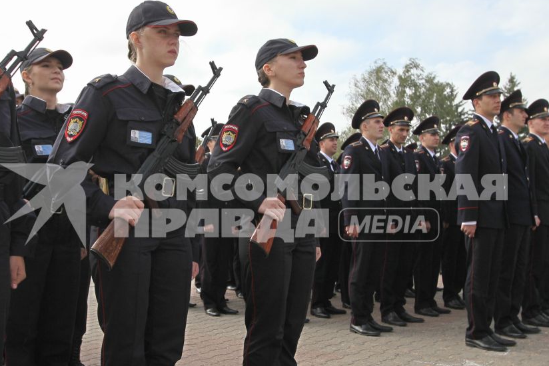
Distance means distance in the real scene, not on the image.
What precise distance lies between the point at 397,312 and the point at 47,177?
5.55m

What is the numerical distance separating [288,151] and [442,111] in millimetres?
40997

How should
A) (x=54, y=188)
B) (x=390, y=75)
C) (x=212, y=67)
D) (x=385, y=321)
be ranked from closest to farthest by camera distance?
(x=54, y=188)
(x=212, y=67)
(x=385, y=321)
(x=390, y=75)

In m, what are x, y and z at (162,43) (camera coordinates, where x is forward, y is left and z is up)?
(3.42, 0.57, 0.71)

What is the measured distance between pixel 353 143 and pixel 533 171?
2.08 meters

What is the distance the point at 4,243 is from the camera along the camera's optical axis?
8.68 ft

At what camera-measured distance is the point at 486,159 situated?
6670mm

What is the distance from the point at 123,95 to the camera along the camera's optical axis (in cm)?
330

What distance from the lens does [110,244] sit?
3.00m

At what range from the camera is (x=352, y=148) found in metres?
8.16

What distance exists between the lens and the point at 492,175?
6.63 meters

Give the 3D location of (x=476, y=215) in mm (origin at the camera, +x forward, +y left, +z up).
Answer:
(6450, -1930, -318)

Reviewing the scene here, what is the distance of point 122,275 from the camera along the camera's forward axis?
10.1 ft

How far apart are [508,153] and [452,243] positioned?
266 centimetres

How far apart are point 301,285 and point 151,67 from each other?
1537 mm

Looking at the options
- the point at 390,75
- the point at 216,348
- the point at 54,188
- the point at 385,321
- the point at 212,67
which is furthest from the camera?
the point at 390,75

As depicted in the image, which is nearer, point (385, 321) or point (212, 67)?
point (212, 67)

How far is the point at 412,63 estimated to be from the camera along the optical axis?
44142 mm

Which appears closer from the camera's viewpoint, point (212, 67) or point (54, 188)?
point (54, 188)

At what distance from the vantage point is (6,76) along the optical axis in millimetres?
2745

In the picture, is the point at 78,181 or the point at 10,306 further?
the point at 10,306

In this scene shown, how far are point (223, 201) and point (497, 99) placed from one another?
3.91m

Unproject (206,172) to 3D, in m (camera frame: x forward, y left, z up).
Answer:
(3.93, 0.40, 0.06)
